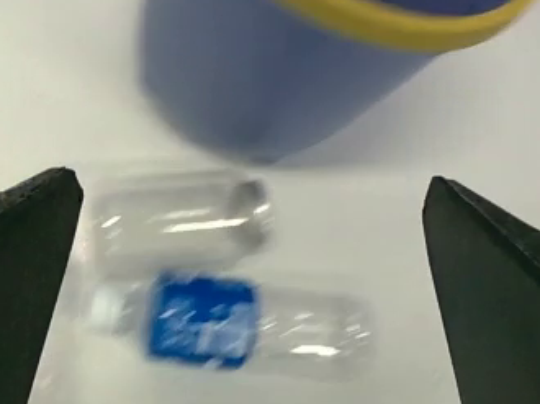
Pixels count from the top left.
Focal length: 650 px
The bottle located at x=189, y=319 is how far from the bin located at x=265, y=51 (cm)? Round it. Leave out the unit.
19
Grasp planning: width of the bottle located at x=189, y=319 (cm)? Round it. Leave out the unit.
6
how long the bottle located at x=189, y=319 in real life
[cm] Round it. Leave out the unit.
23
From this vantage point, how far off is the bottle located at x=189, y=319 (cm)? Round it. Leave out the unit.
42
